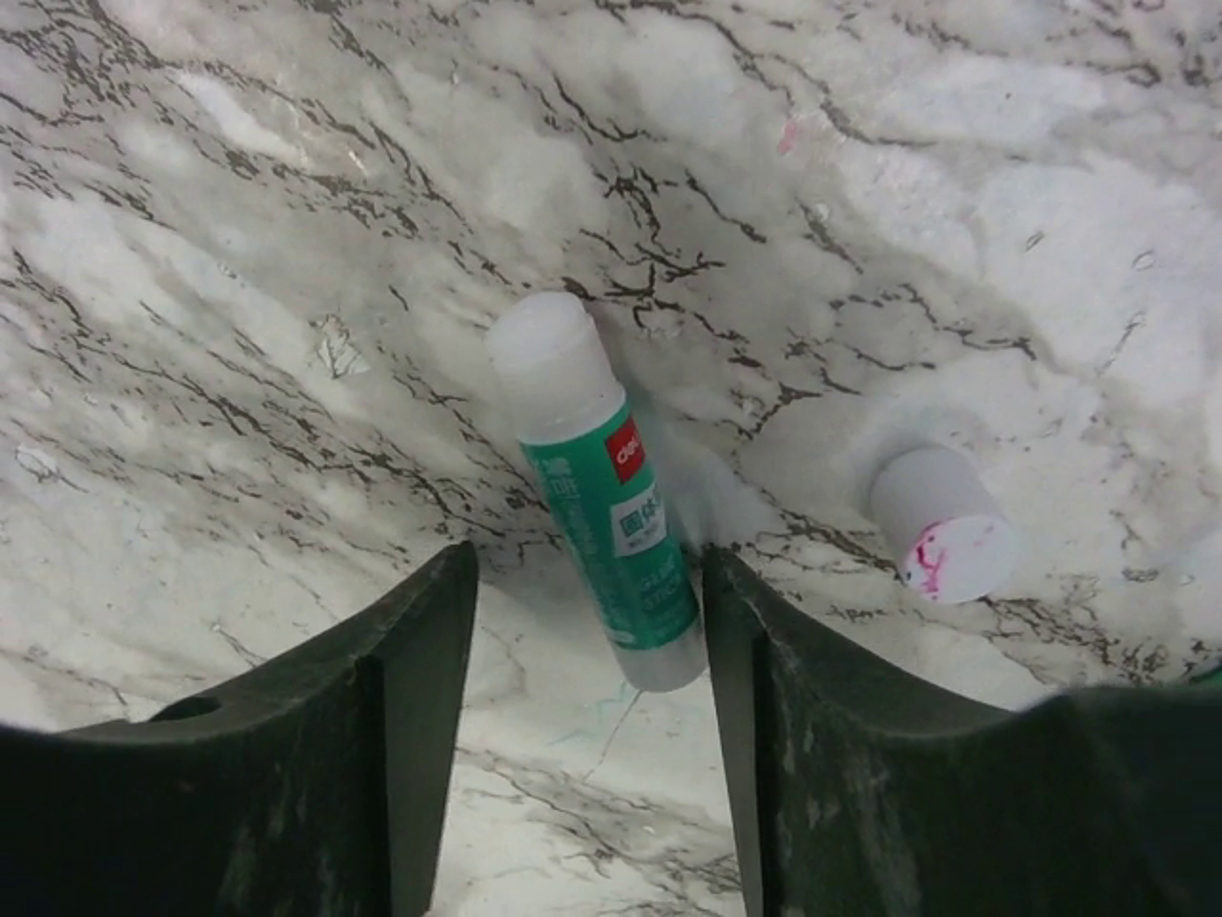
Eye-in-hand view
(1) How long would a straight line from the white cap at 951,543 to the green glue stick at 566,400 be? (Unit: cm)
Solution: 6.8
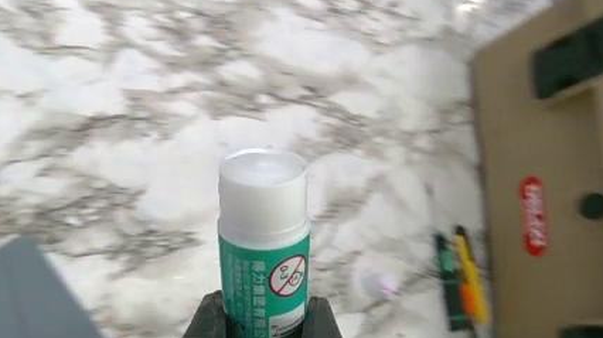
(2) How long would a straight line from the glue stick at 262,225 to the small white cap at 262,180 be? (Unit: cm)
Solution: 0.9
